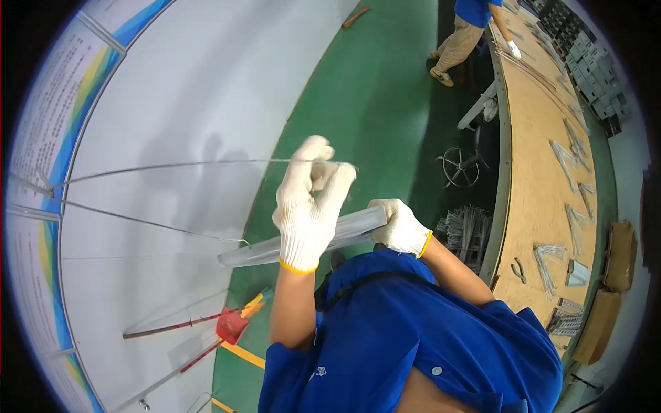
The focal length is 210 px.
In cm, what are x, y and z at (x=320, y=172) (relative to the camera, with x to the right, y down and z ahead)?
(-1.5, -6.4, 28.9)

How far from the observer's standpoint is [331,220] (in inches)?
9.89

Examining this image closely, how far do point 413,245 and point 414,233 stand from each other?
22 mm

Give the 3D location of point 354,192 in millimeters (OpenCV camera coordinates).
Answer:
(143, -170, 1337)

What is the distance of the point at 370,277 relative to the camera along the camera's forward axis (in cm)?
44.9

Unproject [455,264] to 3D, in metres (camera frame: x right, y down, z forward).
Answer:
(0.221, 0.082, 0.328)

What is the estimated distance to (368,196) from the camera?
4.252 ft

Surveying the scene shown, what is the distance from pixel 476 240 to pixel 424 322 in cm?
109.2

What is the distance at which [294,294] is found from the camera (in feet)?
0.900

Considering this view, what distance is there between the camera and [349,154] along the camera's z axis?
137.0 cm

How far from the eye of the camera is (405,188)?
130.5cm

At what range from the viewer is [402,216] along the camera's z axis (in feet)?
1.116

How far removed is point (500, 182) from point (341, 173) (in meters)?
0.850

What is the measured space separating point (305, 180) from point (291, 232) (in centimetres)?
6.1

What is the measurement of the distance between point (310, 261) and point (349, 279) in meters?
0.253

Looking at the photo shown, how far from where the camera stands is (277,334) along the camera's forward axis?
0.293 m

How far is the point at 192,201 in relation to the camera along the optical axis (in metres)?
0.804
